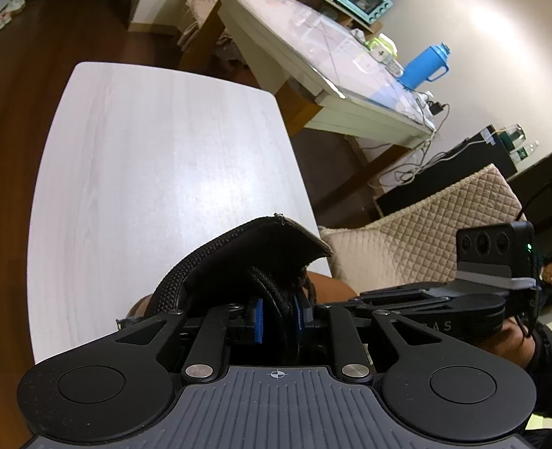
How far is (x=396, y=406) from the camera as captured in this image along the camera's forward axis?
0.041 meters

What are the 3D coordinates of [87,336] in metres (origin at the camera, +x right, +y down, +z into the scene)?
(-0.176, 0.104, 0.186)

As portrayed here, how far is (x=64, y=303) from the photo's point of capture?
7.27 inches

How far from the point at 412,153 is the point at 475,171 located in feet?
1.179

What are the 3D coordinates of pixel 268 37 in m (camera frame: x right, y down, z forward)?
(-0.017, -0.408, 0.477)

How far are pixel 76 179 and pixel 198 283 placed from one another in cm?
23.2

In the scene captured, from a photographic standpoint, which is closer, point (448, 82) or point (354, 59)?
point (354, 59)

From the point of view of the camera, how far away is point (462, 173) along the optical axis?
108.7cm

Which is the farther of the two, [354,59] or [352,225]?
[352,225]

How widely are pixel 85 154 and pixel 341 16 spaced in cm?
188.1

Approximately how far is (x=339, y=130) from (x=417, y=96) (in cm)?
63.5

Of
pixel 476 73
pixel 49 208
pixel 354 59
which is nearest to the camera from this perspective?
pixel 49 208

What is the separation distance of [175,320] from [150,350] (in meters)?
0.019

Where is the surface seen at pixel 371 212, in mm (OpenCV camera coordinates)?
(616, -75, 1636)

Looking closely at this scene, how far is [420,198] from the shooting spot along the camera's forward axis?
131.1 cm

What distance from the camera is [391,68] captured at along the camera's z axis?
3.299 ft

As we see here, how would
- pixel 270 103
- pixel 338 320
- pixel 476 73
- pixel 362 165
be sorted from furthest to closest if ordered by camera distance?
pixel 362 165, pixel 476 73, pixel 270 103, pixel 338 320

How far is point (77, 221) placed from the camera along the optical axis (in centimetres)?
22.0

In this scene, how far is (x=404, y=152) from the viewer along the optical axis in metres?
1.191

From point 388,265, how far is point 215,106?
2.427 ft

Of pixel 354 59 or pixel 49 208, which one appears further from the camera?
pixel 354 59

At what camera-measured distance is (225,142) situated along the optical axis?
14.56 inches

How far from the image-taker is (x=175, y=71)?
378mm
